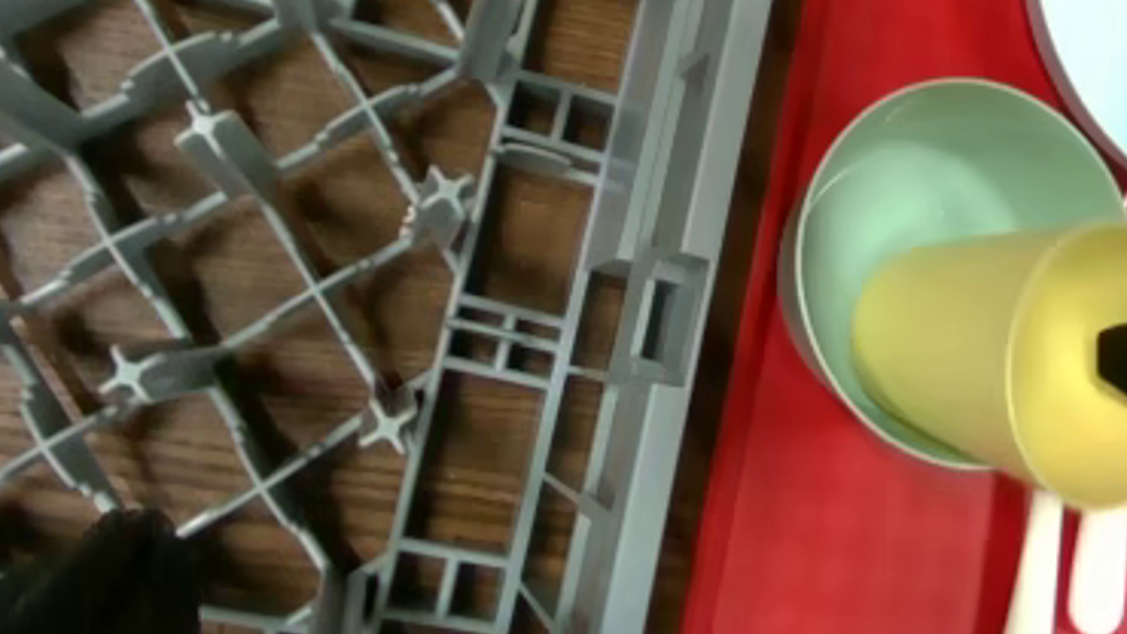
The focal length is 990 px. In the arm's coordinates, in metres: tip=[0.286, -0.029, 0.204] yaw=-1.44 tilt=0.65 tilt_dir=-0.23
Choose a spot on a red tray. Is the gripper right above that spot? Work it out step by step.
Red tray: at (860, 544)
Spot straight below the gripper: (478, 419)
Offset right in the picture ≈ 0.129 m
Offset up in the picture ≈ -0.042 m
Picture right, in the arm's axes = (cos(yaw), sin(yaw)) = (cos(-1.44), sin(-1.44)) = (0.130, -0.991)
Picture up, in the arm's axes = (-sin(yaw), cos(yaw)) = (0.991, 0.130)
Move = offset right × picture right + offset up × picture up = 0.129 × (0.130, -0.991) + (-0.042) × (0.991, 0.130) = (-0.025, -0.133) m
Goal = tip + move = (0.286, -0.029) + (-0.025, -0.133) = (0.261, -0.162) m
Distance to move = √((-0.025)² + (-0.133)²) = 0.135 m
Lined up (within 0.02 m)? 0.135 ≥ 0.02, so no
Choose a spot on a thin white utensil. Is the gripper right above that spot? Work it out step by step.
Thin white utensil: at (1098, 580)
Spot straight below the gripper: (478, 419)
Offset right in the picture ≈ 0.216 m
Offset up in the picture ≈ -0.057 m
Picture right, in the arm's axes = (cos(yaw), sin(yaw)) = (cos(-1.44), sin(-1.44)) = (0.130, -0.991)
Picture up, in the arm's axes = (-sin(yaw), cos(yaw)) = (0.991, 0.130)
Move = offset right × picture right + offset up × picture up = 0.216 × (0.130, -0.991) + (-0.057) × (0.991, 0.130) = (-0.028, -0.221) m
Goal = tip + move = (0.286, -0.029) + (-0.028, -0.221) = (0.258, -0.250) m
Distance to move = √((-0.028)² + (-0.221)²) = 0.223 m
Lined up (within 0.02 m)? 0.223 ≥ 0.02, so no
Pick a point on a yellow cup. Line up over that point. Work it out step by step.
Yellow cup: at (988, 312)
Spot straight below the gripper: (478, 419)
Offset right in the picture ≈ 0.122 m
Offset up in the picture ≈ 0.031 m
Picture right, in the arm's axes = (cos(yaw), sin(yaw)) = (cos(-1.44), sin(-1.44)) = (0.130, -0.991)
Picture up, in the arm's axes = (-sin(yaw), cos(yaw)) = (0.991, 0.130)
Move = offset right × picture right + offset up × picture up = 0.122 × (0.130, -0.991) + 0.031 × (0.991, 0.130) = (0.047, -0.117) m
Goal = tip + move = (0.286, -0.029) + (0.047, -0.117) = (0.333, -0.146) m
Distance to move = √(0.047² + (-0.117)²) = 0.126 m
Lined up before moving (within 0.02 m)? 0.126 ≥ 0.02, so no
